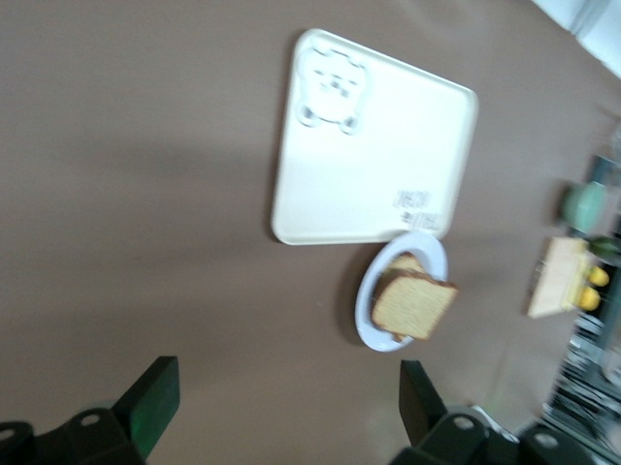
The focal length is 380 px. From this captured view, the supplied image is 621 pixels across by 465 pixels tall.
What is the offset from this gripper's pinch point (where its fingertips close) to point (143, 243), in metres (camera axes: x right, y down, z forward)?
(-0.172, -0.055, 0.237)

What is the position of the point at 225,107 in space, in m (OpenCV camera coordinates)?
(-0.097, -0.143, 0.412)

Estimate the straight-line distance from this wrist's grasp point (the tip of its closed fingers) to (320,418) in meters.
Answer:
0.556

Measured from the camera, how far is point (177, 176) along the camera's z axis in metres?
0.402

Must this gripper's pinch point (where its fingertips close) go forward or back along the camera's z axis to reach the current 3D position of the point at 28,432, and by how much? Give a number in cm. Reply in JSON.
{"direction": "back", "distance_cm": 5.9}

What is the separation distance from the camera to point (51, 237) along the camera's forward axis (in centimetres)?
35.0

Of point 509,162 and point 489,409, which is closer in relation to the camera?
point 509,162

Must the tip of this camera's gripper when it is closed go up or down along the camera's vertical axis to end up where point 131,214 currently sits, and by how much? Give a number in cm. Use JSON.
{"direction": "up", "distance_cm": 8.5}

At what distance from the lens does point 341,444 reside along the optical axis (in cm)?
71.5

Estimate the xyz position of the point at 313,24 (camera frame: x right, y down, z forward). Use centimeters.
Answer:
(0.0, -25.4, 44.7)

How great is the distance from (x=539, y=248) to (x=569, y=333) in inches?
23.44

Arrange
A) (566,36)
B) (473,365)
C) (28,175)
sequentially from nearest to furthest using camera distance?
1. (28,175)
2. (566,36)
3. (473,365)

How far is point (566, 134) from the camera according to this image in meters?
0.919

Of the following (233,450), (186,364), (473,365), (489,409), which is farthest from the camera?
(489,409)

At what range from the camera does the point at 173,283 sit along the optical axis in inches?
17.03

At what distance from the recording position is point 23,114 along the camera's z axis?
31.4 centimetres

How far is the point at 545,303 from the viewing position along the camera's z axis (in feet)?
3.636

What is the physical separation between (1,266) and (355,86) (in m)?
0.440

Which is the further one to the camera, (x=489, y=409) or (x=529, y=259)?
(x=489, y=409)

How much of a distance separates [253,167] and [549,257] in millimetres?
944

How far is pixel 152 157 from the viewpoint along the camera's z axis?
0.383 m

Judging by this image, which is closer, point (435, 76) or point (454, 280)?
point (435, 76)

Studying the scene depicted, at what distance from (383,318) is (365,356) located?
0.399ft

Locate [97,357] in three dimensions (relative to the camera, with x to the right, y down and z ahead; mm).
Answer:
(-234, 132, 404)

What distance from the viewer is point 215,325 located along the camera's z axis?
0.481 meters

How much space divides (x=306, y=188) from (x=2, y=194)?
31.7 cm

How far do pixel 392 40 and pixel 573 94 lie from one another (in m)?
0.624
